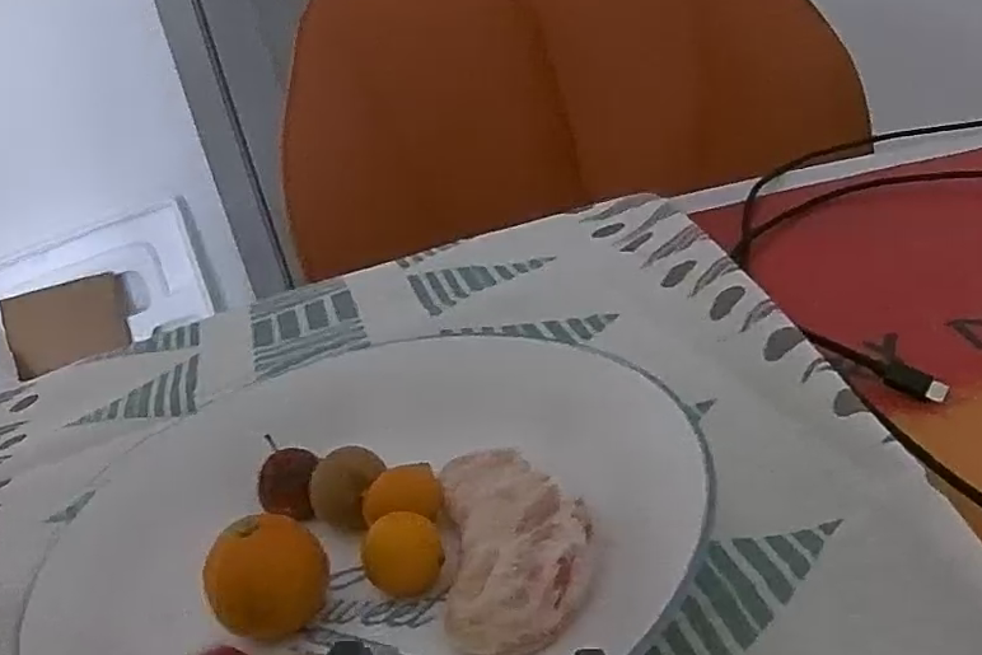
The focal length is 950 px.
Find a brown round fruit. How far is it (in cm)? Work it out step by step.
Position in the image: (341, 480)
Edges: (331, 522), (358, 447)
Apparent size = √((358 − 331)² + (522 − 447)²) = 80 px
Real size ≈ 2.7 cm
Depth = focal length × real size / apparent size = 950 × 2.7 / 80 = 32.1 cm
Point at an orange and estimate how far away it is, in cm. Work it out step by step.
Position in the image: (262, 572)
Edges: (221, 622), (310, 532)
Apparent size = √((310 − 221)² + (622 − 532)²) = 127 px
Real size ≈ 3.8 cm
Depth = focal length × real size / apparent size = 950 × 3.8 / 127 = 28.4 cm
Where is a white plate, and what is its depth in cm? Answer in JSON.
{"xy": [115, 623], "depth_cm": 28.1}
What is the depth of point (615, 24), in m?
0.740
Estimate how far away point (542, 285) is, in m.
0.453
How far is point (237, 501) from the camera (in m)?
0.334
